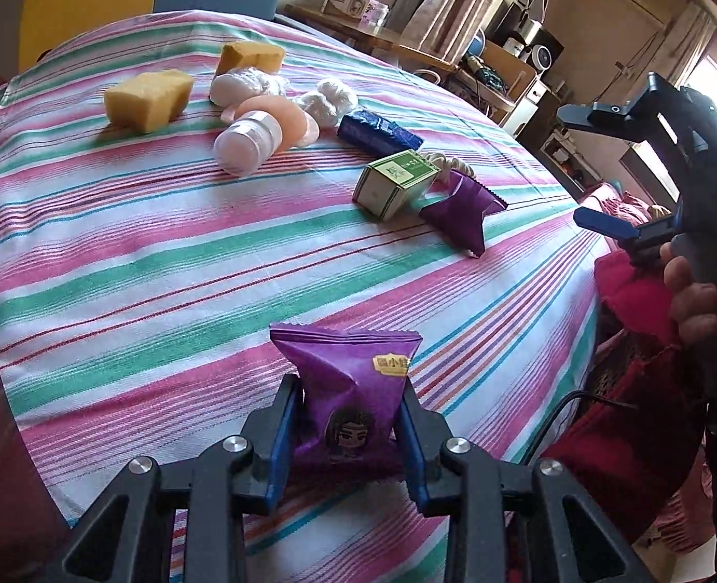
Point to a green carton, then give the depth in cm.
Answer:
(394, 181), 19.4 cm

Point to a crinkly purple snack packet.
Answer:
(347, 394)

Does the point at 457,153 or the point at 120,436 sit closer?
the point at 120,436

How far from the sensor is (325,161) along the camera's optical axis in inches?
9.34

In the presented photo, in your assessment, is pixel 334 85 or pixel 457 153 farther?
pixel 457 153

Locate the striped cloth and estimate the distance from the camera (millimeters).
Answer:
[145, 259], 128 millimeters

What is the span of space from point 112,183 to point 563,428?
33.3 cm

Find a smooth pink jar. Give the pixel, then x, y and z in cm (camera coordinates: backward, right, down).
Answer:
[249,142], at (-17.1, -6.6, -9.1)

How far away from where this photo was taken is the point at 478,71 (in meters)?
1.337

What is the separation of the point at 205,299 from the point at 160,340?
2.8 cm

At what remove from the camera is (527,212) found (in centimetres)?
35.0

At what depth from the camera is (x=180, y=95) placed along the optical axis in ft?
0.620

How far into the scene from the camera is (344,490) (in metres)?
0.104

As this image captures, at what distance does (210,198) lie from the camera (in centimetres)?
16.9

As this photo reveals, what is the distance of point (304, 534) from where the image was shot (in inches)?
3.47

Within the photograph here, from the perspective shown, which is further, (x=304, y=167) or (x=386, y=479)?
(x=304, y=167)

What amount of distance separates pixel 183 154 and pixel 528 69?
7.335 feet

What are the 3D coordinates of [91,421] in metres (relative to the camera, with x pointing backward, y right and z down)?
(-0.078, -0.097, 0.047)

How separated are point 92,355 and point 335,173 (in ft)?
0.662

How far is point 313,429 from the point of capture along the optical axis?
0.097 meters

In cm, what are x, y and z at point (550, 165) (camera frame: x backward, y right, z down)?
(-208.6, 155.2, -101.3)
